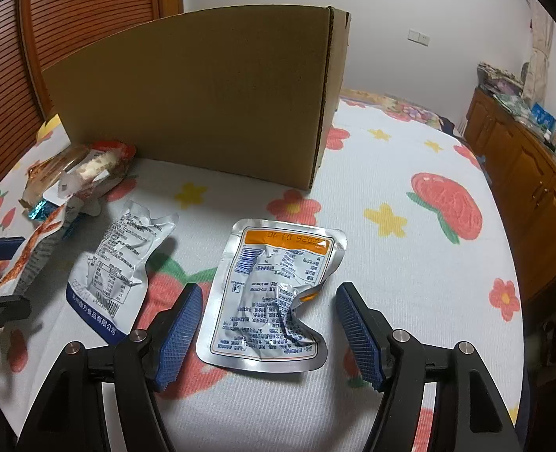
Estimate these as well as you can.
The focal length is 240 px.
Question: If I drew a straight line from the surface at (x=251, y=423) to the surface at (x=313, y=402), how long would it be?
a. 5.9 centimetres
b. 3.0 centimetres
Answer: b.

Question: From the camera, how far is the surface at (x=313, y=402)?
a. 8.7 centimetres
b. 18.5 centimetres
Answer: a.

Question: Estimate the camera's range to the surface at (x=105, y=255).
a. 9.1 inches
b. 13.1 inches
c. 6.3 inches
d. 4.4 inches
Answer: d.

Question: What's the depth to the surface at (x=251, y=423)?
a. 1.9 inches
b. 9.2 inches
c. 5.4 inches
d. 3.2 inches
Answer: d.

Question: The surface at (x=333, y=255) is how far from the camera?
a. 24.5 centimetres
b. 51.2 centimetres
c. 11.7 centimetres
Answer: c.

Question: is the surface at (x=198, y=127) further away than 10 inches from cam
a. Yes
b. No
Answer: b.

